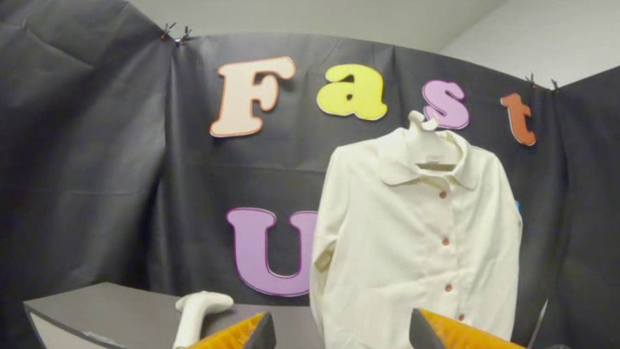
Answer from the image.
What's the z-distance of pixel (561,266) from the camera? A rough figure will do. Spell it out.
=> Eight hundred sixty-six millimetres
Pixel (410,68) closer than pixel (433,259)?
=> Nope
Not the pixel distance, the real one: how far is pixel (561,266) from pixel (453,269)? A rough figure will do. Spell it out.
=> One thousand twenty-six millimetres
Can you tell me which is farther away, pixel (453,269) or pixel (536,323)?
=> Pixel (536,323)
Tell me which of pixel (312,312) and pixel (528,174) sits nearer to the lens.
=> Pixel (312,312)
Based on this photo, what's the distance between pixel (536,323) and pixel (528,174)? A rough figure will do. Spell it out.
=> Eight hundred sixty-nine millimetres
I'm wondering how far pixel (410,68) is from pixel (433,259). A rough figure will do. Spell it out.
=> Nine hundred eight millimetres
